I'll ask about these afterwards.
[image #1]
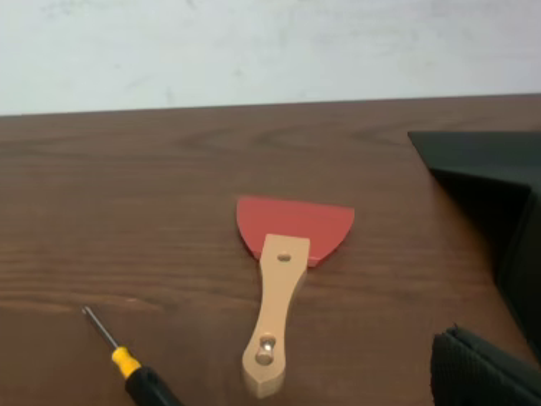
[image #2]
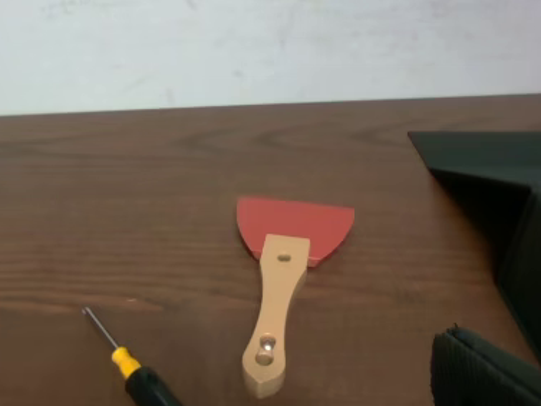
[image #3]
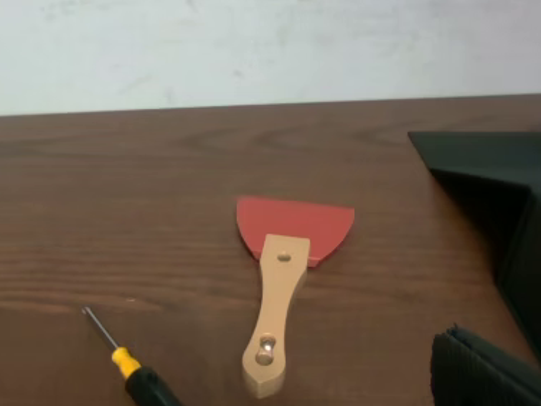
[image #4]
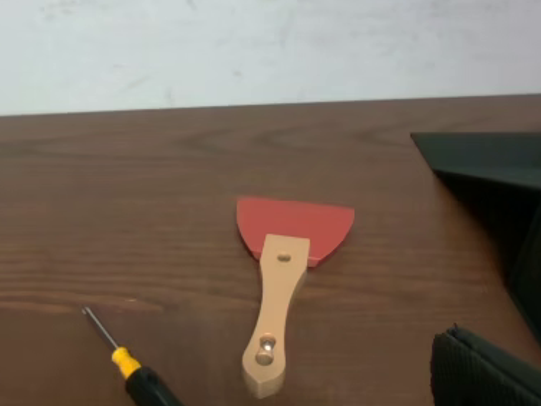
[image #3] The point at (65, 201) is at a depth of 42 centimeters.
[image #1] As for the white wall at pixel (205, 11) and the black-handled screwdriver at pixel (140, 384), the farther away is the white wall.
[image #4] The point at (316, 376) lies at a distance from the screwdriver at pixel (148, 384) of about 10 centimeters.
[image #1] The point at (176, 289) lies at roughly 34 centimeters from the camera.
